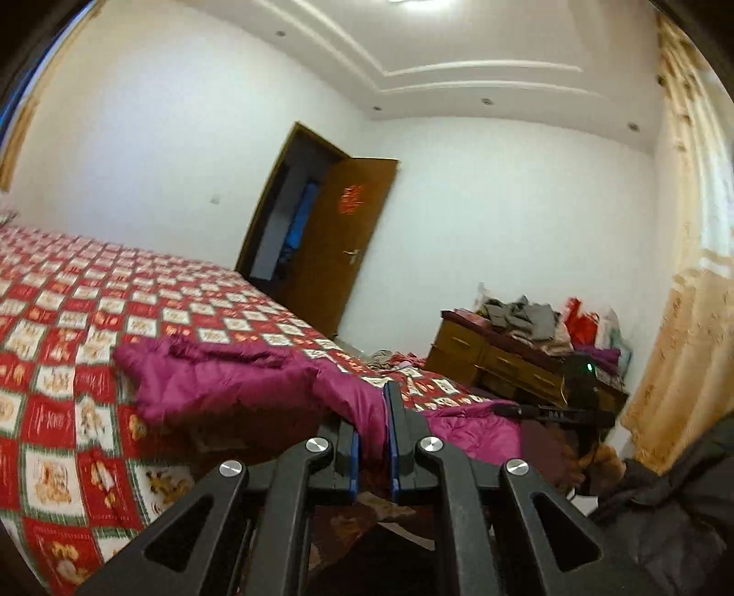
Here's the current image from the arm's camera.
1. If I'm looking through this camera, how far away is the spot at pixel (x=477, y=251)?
201 centimeters
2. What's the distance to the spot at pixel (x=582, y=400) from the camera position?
27 centimeters
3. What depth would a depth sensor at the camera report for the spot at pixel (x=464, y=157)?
210 centimeters
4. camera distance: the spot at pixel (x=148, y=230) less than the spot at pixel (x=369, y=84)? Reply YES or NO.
YES
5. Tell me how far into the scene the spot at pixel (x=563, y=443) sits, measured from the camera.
28 centimeters
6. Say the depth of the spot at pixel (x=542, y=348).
126 centimeters
